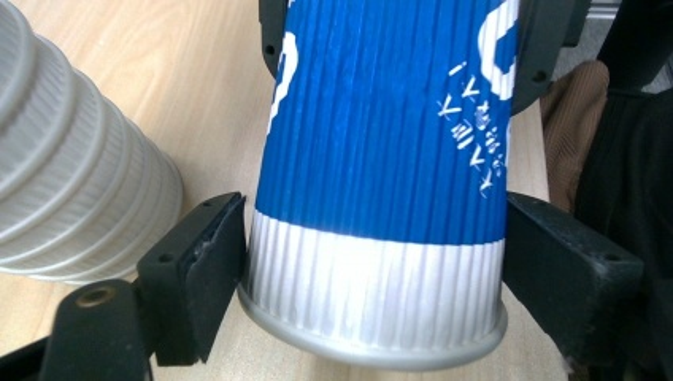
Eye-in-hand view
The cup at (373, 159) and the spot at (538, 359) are 13.1 centimetres apart.
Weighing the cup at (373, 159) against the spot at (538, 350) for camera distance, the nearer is the cup at (373, 159).
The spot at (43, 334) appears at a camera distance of 15.4 centimetres.
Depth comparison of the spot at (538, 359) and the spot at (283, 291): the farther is the spot at (538, 359).
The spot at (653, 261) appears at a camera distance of 18.5 centimetres.
